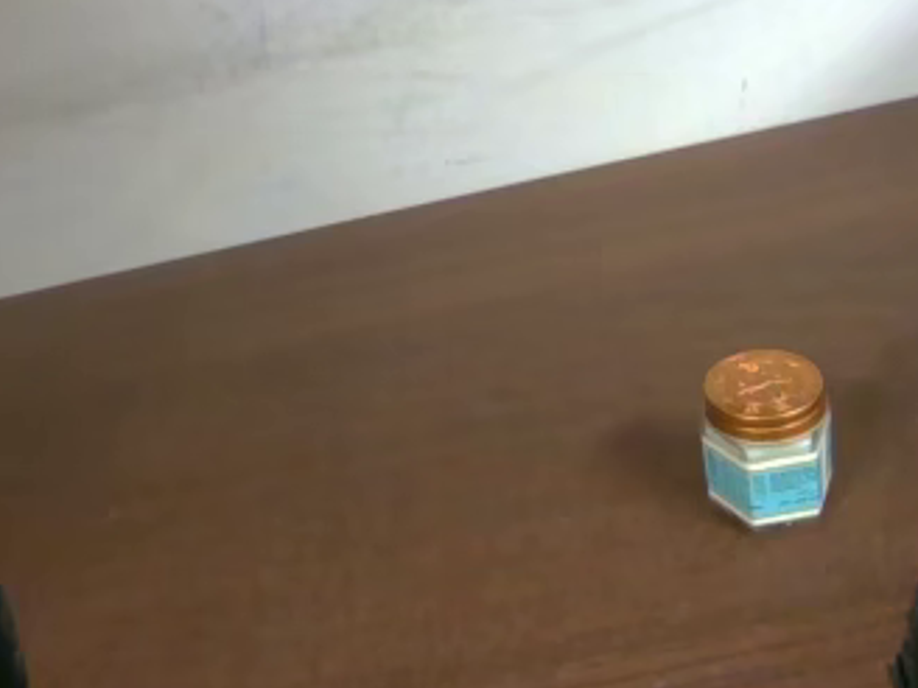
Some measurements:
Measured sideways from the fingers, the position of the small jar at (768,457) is 9.9cm to the right.
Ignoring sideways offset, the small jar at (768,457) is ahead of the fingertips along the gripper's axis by 17.7cm.
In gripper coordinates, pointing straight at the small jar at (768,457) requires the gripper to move down.
